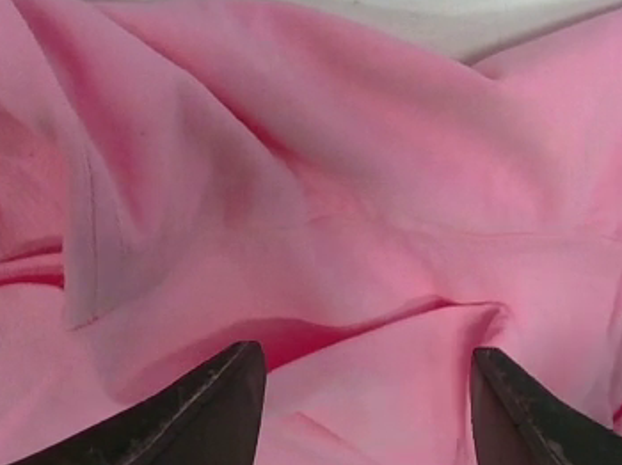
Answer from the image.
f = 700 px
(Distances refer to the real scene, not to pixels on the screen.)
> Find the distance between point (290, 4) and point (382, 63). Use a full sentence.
distance from point (290, 4) to point (382, 63) is roughly 2.9 cm
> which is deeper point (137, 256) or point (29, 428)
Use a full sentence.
Depth comparison of point (137, 256) and point (29, 428): the farther is point (29, 428).
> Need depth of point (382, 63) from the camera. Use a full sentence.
The z-distance from the camera to point (382, 63) is 19.7 cm.
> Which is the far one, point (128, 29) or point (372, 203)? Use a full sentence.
Measured from the camera, the farther of point (128, 29) and point (372, 203) is point (372, 203).
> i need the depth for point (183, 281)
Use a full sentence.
Point (183, 281) appears at a camera distance of 20.2 cm.
